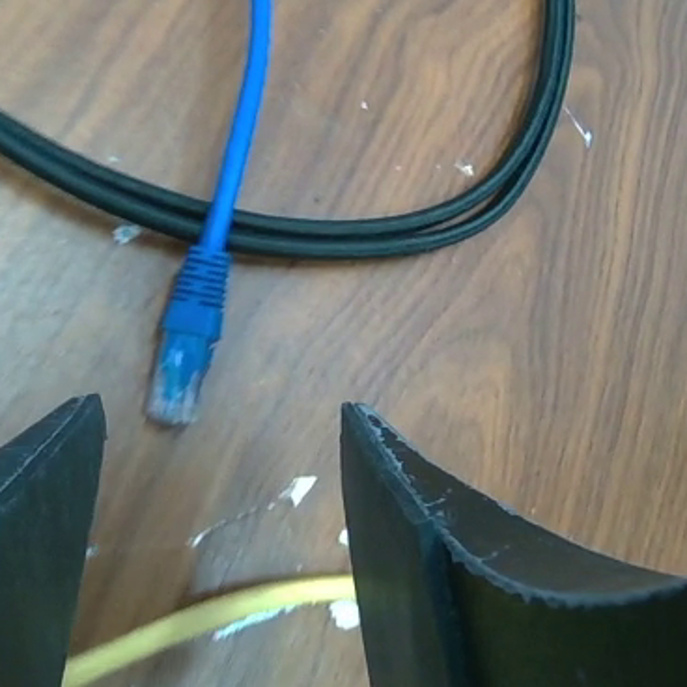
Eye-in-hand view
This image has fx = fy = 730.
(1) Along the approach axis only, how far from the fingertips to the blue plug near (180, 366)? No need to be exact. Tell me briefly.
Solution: The approach-axis offset between the TCP and the blue plug near (180, 366) is 3 cm.
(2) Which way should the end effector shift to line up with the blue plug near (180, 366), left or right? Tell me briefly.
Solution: Relative to my fingers, the blue plug near (180, 366) is on my left.
